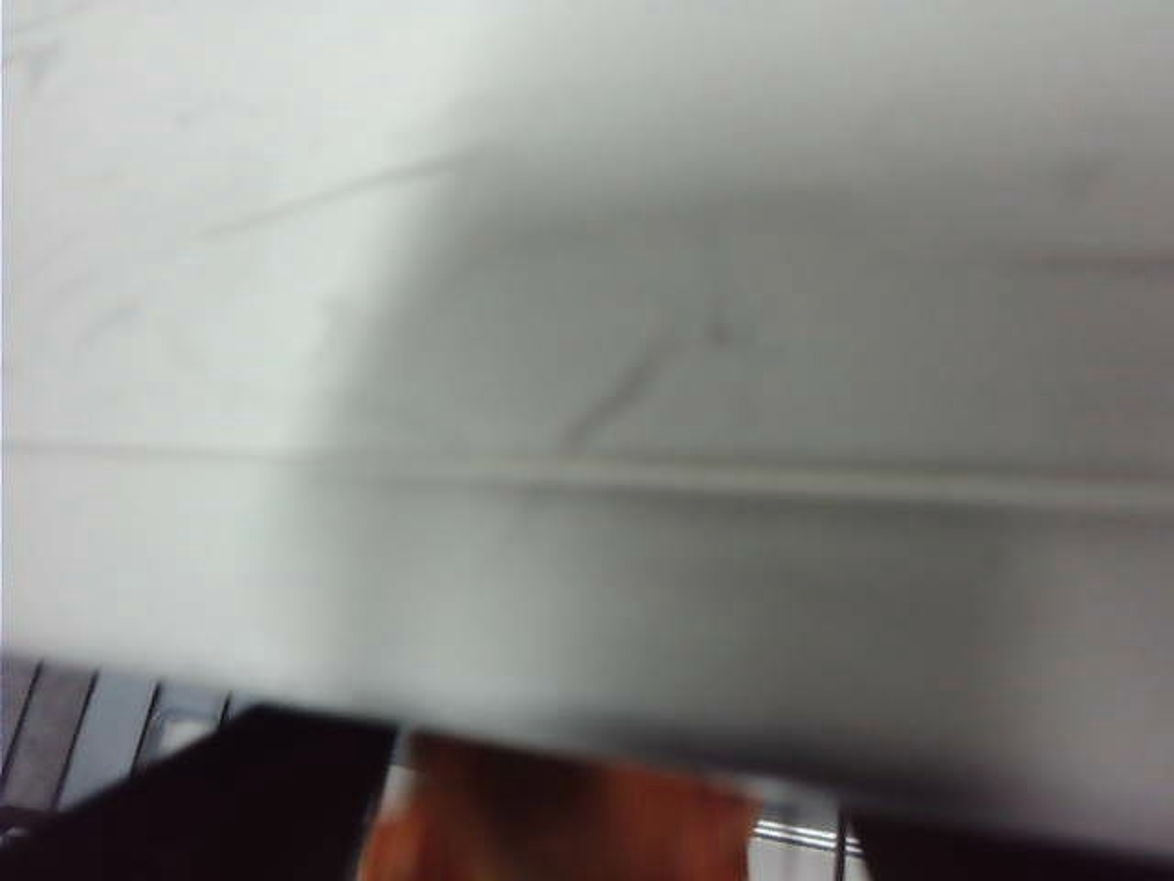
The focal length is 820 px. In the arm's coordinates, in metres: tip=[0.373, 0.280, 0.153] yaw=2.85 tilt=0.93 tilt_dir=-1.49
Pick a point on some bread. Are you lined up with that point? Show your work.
Bread: at (551, 825)
Spot straight below the gripper: (608, 636)
Gap right in the picture ≈ -0.021 m
Gap up in the picture ≈ -0.025 m
Picture right, in the arm's axes = (cos(yaw), sin(yaw)) = (cos(2.85), sin(2.85)) = (-0.958, 0.287)
Picture up, in the arm's axes = (-sin(yaw), cos(yaw)) = (-0.287, -0.958)
Move = gap right × picture right + gap up × picture up = -0.021 × (-0.958, 0.287) + (-0.025) × (-0.287, -0.958) = (0.027, 0.018) m
Goal = tip + move = (0.373, 0.280) + (0.027, 0.018) = (0.400, 0.298) m
Distance to move = √(0.027² + 0.018²) = 0.032 m
Lined up (within 0.02 m)? 0.032 ≥ 0.02, so no
